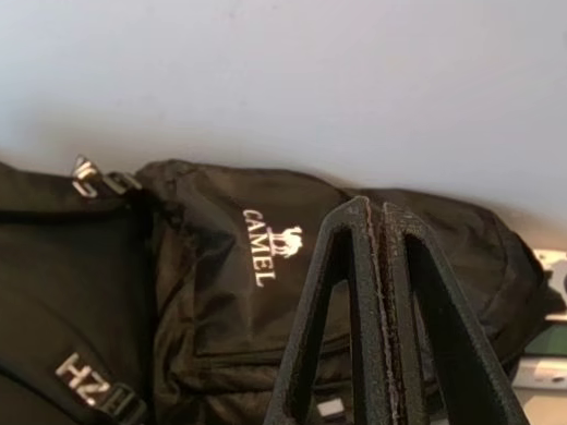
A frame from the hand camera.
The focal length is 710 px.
From where the picture was taken, pixel (236, 9) is about twenty-six inches away.
From where the picture was taken, pixel (430, 116) is about twenty-seven inches away.
From where the picture was taken, pixel (103, 202) is about twenty-seven inches away.
From where the picture was taken, pixel (23, 118) is about thirty-one inches away.
